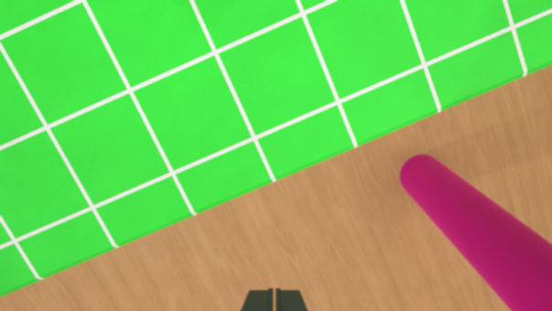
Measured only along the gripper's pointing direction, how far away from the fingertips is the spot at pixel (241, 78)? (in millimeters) 45 mm
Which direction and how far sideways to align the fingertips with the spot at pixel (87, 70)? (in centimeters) left: 7 cm
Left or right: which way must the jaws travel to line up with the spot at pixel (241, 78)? left
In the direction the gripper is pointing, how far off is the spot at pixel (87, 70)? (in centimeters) 4 cm
